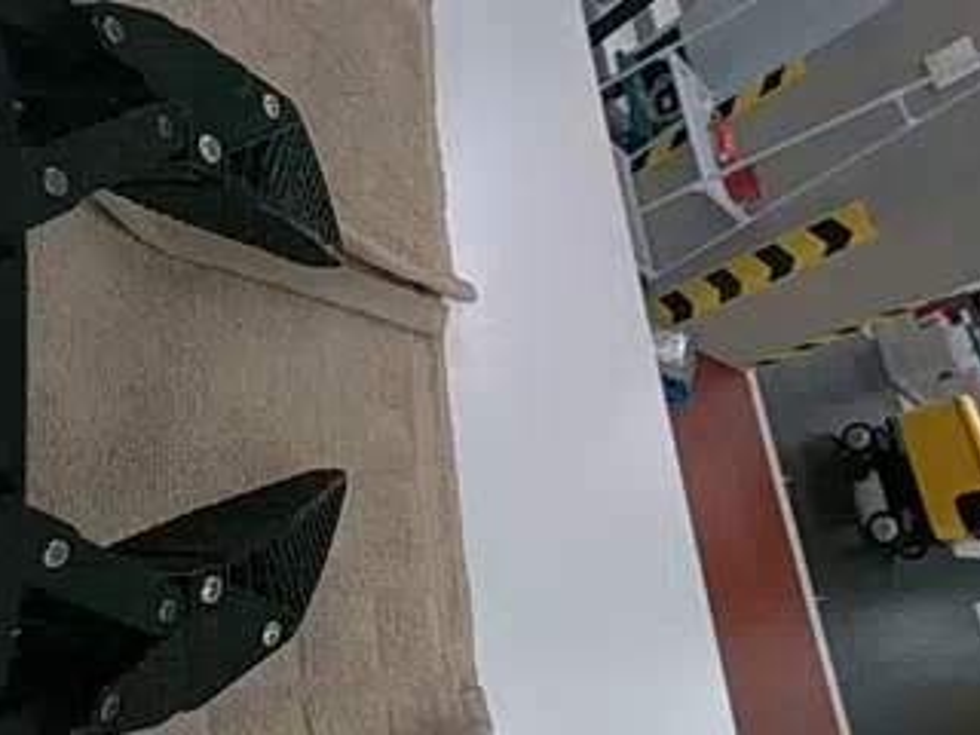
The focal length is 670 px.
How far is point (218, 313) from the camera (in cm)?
23.0
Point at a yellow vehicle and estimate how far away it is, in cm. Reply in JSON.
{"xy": [932, 454], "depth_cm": 359.0}
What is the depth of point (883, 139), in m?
1.91
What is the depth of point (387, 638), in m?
0.24
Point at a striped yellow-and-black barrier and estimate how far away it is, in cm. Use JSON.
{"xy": [819, 240], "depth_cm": 211.0}
